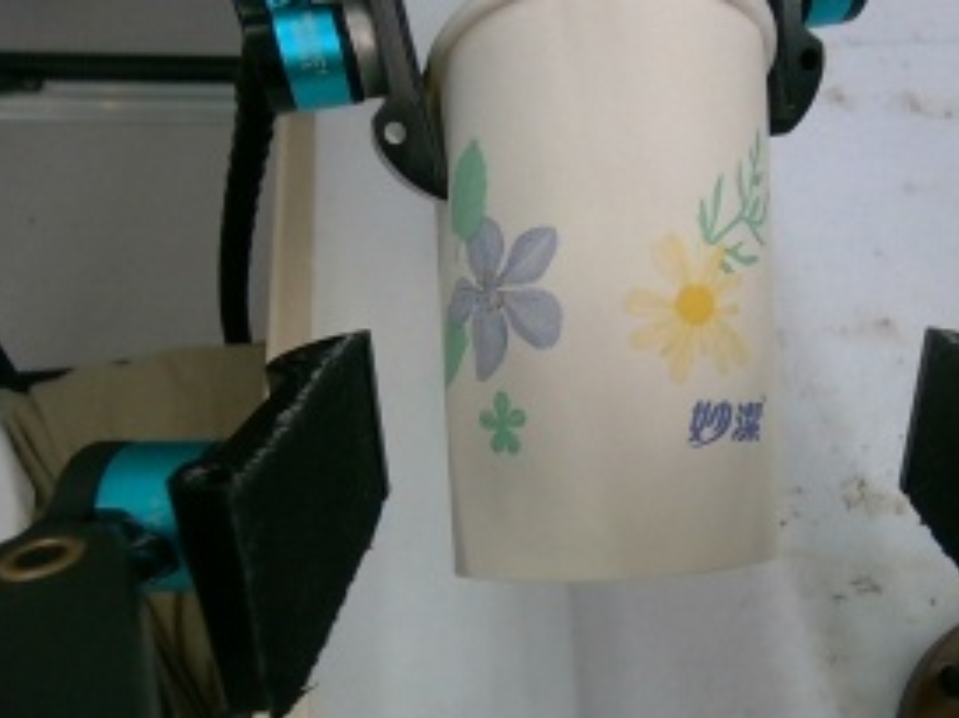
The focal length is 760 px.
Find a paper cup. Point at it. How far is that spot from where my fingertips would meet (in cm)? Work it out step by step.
Where the fingertips would meet: pixel (643, 464), depth ≈ 11.2 cm
Paper cup: pixel (596, 96), depth ≈ 10.2 cm
Forward = object depth - fingertip depth = 10.2 - 11.2 = -1.0 cm
Right of the fingertips ≈ -0.7 cm
Down from the fingertips ≈ -5.0 cm
Straight-line distance = √(forward² + right² + down²) = √((-1.0)² + (-0.7)² + (-5.0)²) = 5.1 cm
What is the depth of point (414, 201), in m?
0.305
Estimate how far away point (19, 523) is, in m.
0.288
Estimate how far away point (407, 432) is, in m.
0.247
